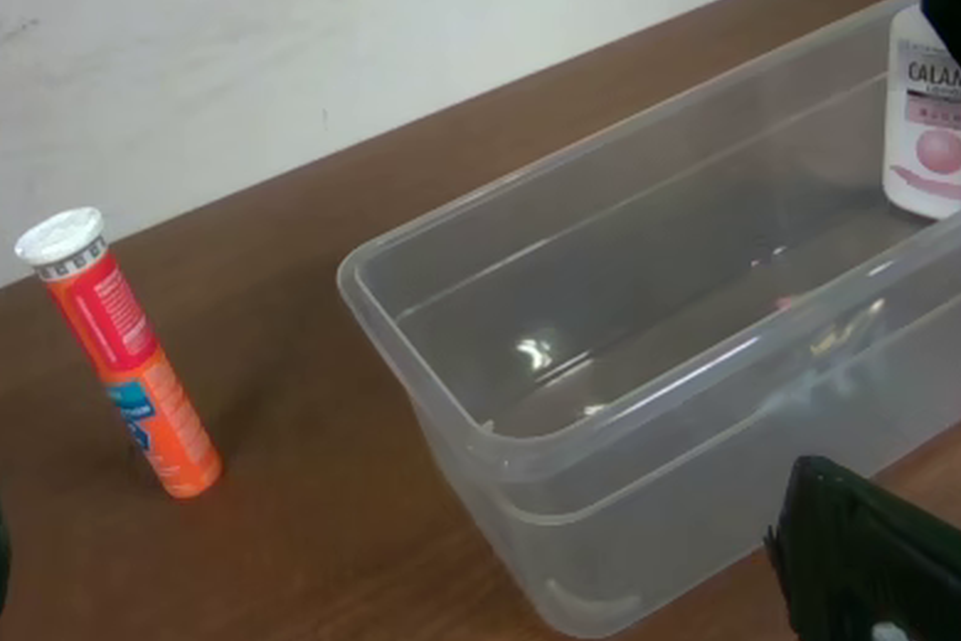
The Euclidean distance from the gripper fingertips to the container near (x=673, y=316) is thirty centimetres.
